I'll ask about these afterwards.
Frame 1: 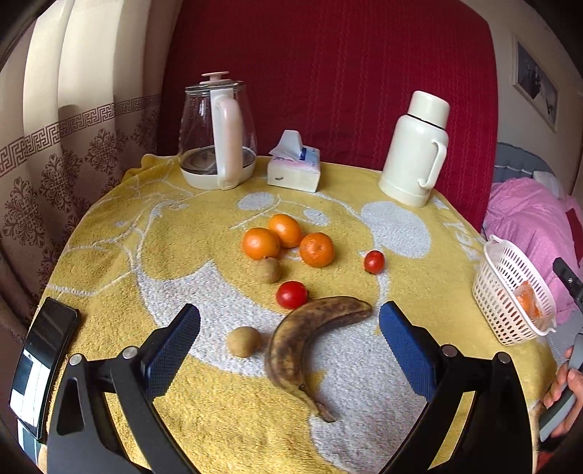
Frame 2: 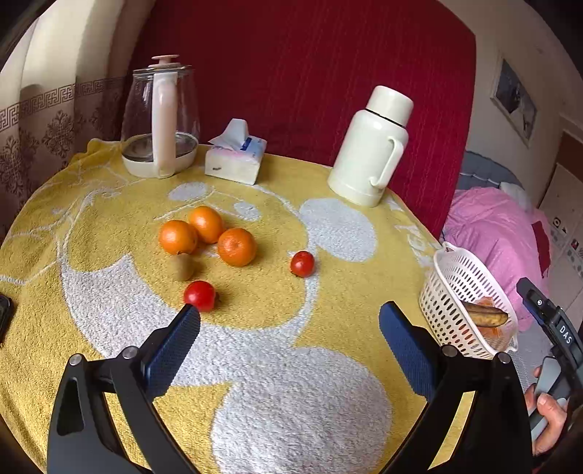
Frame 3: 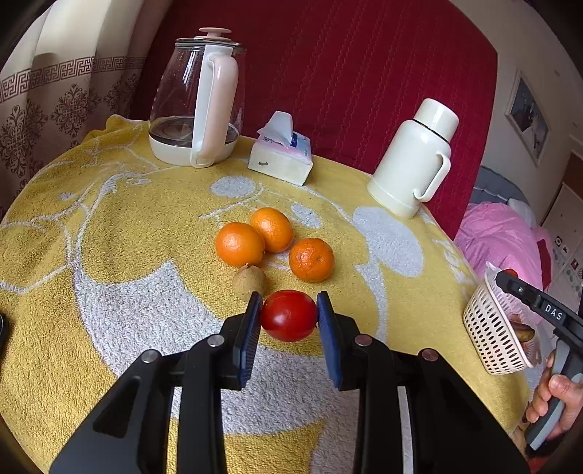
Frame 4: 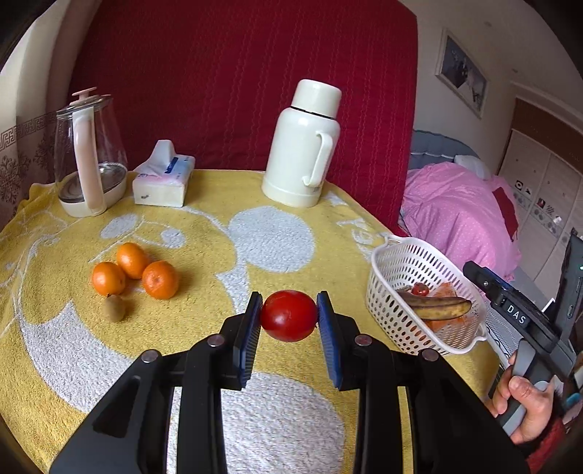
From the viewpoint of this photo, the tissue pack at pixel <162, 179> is 0.31 metres away.
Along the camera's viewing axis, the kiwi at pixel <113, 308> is 0.16 metres out.
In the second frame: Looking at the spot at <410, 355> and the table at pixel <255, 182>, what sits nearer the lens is the spot at <410, 355>.
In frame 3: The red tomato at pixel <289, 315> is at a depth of 0.11 metres.
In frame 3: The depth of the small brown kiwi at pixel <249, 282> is 0.16 metres.
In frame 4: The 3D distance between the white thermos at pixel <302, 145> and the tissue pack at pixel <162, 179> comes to 0.25 metres.
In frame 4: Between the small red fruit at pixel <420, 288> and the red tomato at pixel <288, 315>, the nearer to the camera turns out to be the red tomato.
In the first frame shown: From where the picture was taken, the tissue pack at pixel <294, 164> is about 0.38 metres away.
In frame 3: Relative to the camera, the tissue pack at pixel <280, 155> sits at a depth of 0.32 metres.
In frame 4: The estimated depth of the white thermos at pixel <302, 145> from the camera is 0.37 metres.
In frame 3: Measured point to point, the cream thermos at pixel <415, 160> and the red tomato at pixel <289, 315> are 0.39 metres apart.
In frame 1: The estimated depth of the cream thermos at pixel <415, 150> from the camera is 0.37 metres.
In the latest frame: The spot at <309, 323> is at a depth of 0.11 metres.
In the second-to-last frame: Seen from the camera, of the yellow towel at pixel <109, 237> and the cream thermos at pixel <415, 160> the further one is the cream thermos.
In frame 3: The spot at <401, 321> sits 0.20 metres from the camera.
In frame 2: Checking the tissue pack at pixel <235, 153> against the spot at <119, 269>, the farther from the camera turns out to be the tissue pack at pixel <235, 153>.
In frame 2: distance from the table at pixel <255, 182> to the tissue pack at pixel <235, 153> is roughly 0.07 metres
